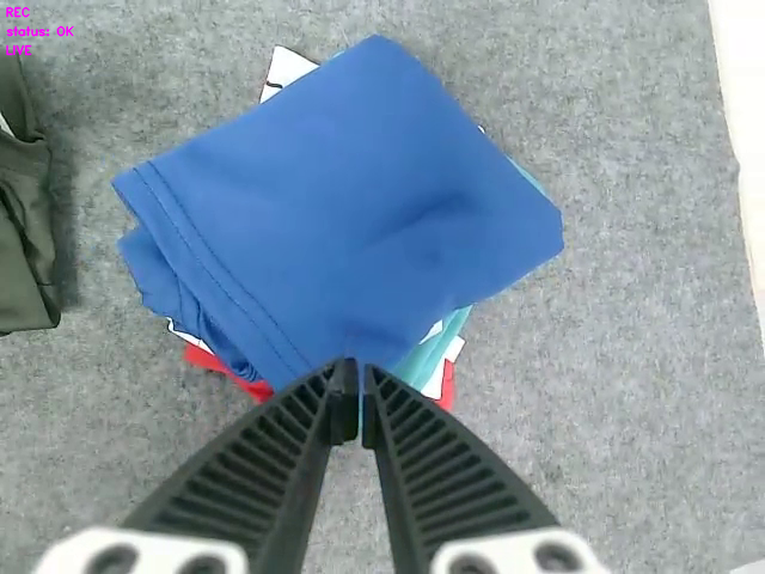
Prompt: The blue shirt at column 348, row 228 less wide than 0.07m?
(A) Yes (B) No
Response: (B)

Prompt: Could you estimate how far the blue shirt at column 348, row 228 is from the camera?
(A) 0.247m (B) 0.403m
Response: (A)

